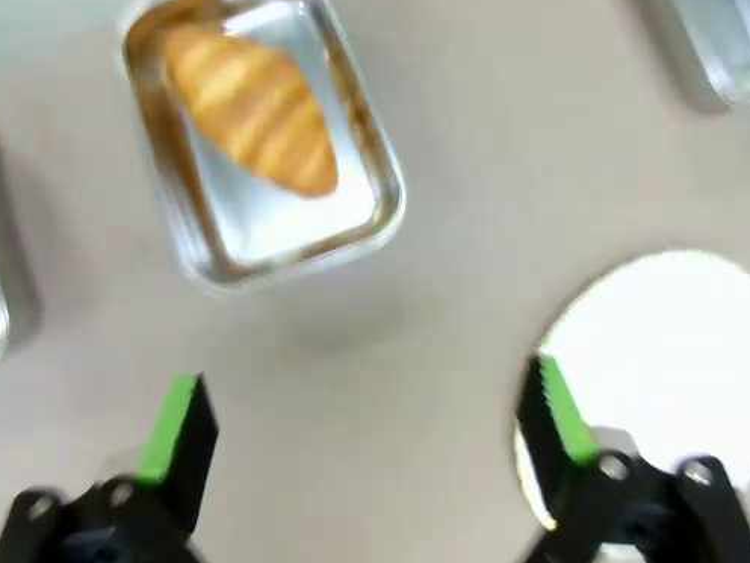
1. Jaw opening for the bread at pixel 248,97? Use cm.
roughly 6.6cm
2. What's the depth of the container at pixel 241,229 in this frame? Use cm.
roughly 34.9cm
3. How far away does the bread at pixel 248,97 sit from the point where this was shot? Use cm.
roughly 30.4cm
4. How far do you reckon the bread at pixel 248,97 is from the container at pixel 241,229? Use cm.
roughly 8.8cm
